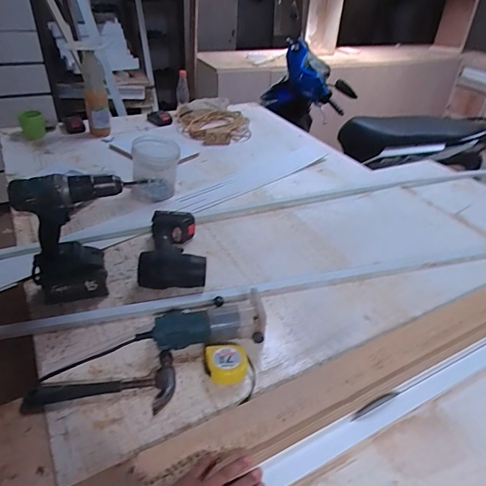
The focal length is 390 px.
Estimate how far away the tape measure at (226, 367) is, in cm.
73.5
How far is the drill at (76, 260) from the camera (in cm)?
82.3
